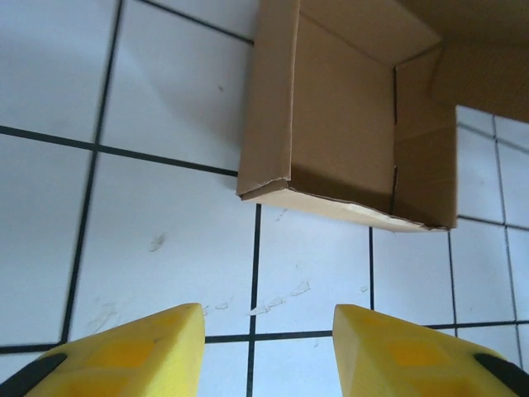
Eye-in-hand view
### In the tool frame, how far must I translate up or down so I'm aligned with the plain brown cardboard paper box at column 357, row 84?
Up: 37 mm

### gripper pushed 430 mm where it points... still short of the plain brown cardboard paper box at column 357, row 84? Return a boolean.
False

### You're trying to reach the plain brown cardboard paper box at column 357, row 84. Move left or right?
right

